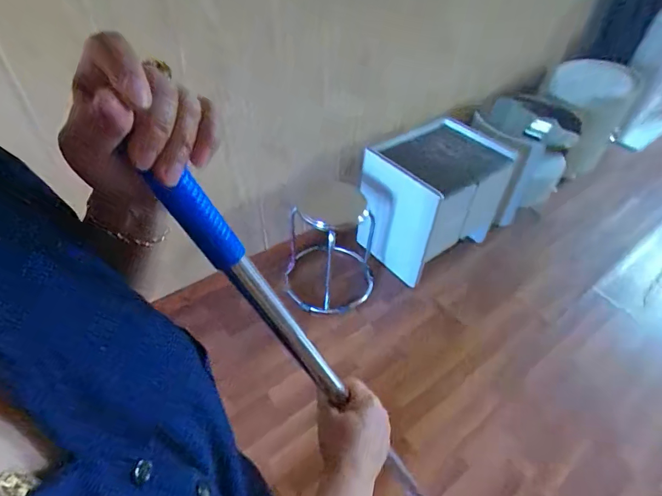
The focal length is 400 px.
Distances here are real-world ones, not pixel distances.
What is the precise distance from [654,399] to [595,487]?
20.12 inches

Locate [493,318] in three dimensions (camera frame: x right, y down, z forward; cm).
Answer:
(63.3, 27.4, 157.6)

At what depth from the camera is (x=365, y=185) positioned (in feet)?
5.217

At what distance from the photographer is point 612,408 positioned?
1.479 meters

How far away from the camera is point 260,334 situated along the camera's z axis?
132.4cm

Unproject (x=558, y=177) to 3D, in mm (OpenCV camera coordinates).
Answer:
(965, -299, 1718)

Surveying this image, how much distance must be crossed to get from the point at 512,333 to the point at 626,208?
1056 millimetres

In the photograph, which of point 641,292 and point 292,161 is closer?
point 292,161

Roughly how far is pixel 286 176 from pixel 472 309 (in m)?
0.889

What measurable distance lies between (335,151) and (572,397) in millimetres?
1317

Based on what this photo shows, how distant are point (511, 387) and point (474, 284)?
46.7cm

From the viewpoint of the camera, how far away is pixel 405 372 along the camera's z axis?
4.788ft

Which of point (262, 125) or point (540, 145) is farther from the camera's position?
point (540, 145)

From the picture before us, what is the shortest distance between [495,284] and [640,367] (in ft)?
2.078

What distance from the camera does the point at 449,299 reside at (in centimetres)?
161.7

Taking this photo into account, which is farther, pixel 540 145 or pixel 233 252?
pixel 540 145

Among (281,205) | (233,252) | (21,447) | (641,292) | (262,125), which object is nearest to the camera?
(21,447)

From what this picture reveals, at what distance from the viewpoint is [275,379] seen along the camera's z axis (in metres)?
1.328

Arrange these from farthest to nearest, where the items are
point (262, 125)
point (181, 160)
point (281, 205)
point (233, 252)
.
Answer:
1. point (281, 205)
2. point (262, 125)
3. point (233, 252)
4. point (181, 160)

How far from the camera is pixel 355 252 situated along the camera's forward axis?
1840 mm

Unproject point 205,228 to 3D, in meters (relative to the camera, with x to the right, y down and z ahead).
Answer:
(-0.087, -0.013, 0.280)

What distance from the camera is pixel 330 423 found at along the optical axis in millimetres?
401

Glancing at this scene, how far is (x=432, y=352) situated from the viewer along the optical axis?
1.546 meters
